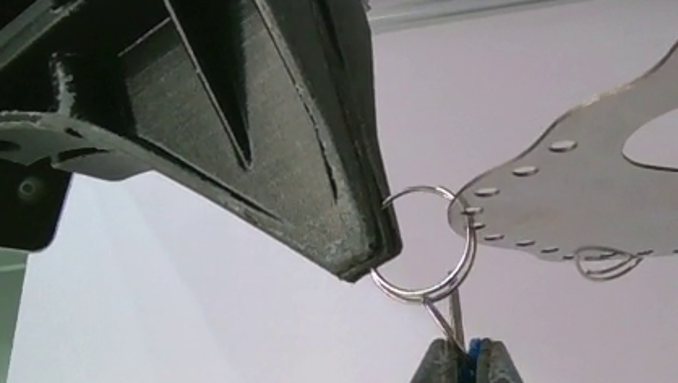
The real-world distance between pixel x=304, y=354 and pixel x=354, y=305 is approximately 8 cm.
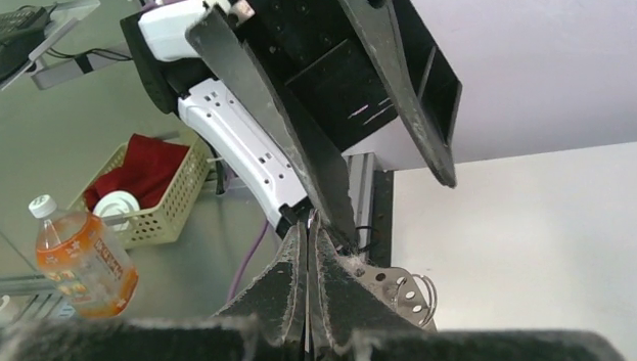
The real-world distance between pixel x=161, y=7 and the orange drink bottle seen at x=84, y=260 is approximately 35 cm.
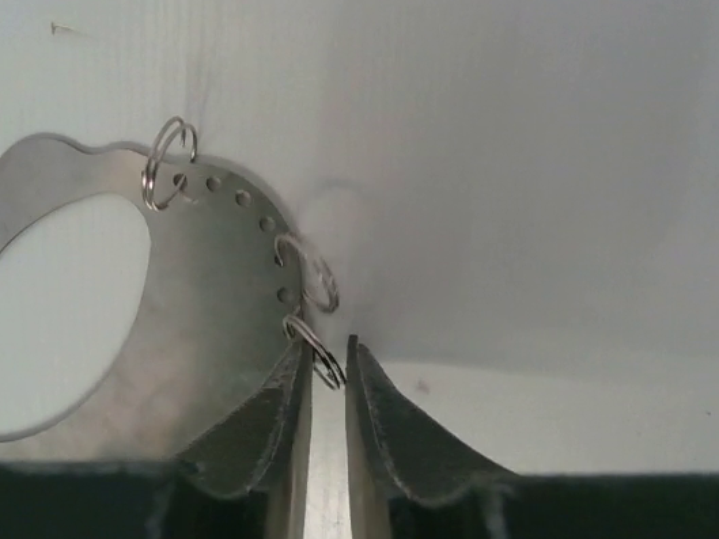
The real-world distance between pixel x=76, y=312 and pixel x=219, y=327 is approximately 5 cm.
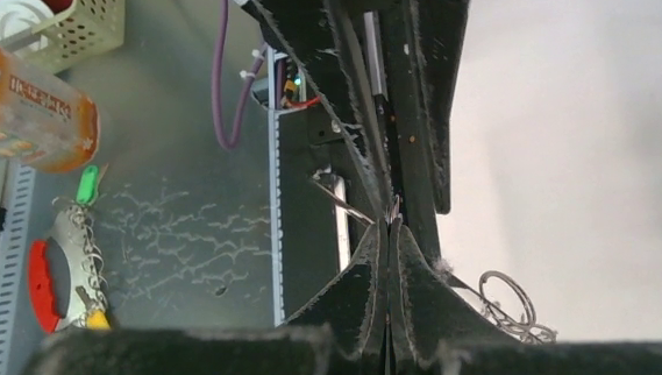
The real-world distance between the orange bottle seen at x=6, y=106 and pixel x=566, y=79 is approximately 55 cm.
